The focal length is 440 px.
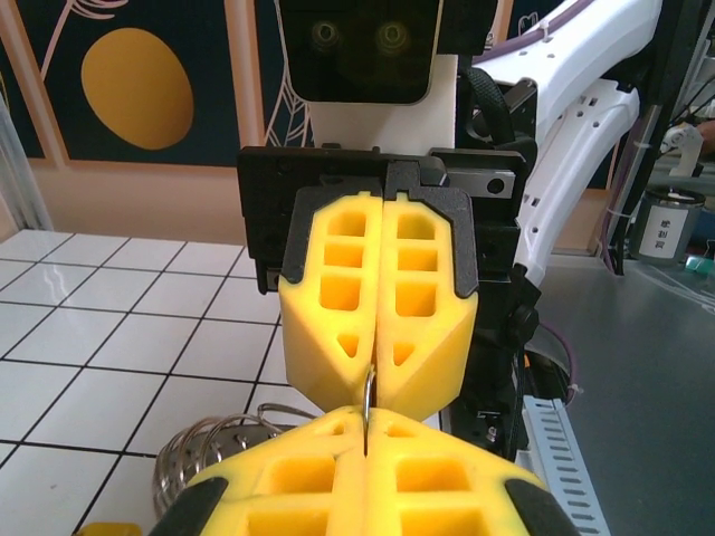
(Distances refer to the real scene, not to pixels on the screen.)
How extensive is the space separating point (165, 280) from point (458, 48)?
60.7 centimetres

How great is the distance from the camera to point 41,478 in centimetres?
38.5

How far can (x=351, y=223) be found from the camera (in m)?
0.130

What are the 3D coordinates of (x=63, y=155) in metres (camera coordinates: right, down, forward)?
(-0.504, -0.198, 0.754)

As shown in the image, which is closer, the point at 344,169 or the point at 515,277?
the point at 344,169

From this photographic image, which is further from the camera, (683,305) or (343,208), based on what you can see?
(683,305)

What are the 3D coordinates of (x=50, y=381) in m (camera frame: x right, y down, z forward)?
(-0.333, 0.121, 0.478)

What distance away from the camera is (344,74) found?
0.429 ft

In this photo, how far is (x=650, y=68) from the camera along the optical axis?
1.234ft

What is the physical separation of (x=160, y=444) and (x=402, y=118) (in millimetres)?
399

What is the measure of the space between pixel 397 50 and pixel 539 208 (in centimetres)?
31.3

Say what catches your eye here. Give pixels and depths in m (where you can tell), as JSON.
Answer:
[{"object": "small can", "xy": [669, 228], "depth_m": 0.656}, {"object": "thin dark metal wire", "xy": [366, 394]}]

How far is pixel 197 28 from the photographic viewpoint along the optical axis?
632 mm

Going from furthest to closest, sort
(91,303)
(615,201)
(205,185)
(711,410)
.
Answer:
1. (205,185)
2. (615,201)
3. (91,303)
4. (711,410)

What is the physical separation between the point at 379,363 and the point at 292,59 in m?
0.091

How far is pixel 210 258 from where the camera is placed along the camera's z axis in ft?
2.302

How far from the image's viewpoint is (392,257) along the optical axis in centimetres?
11.7

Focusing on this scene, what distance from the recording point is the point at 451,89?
0.474 ft
